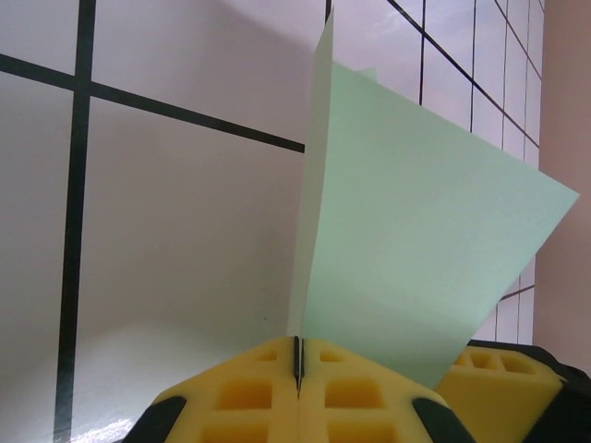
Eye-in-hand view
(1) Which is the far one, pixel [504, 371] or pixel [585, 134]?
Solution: pixel [585, 134]
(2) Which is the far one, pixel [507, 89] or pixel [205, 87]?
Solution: pixel [507, 89]
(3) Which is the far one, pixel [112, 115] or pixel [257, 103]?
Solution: pixel [257, 103]
